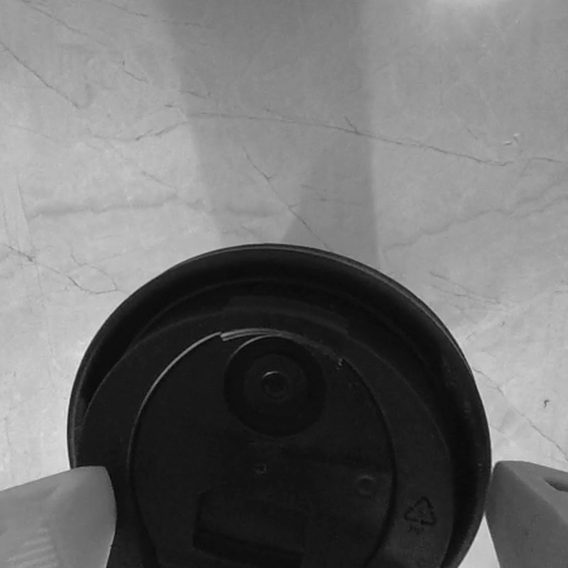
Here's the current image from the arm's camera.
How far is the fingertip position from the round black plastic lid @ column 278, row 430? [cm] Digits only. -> 1.4
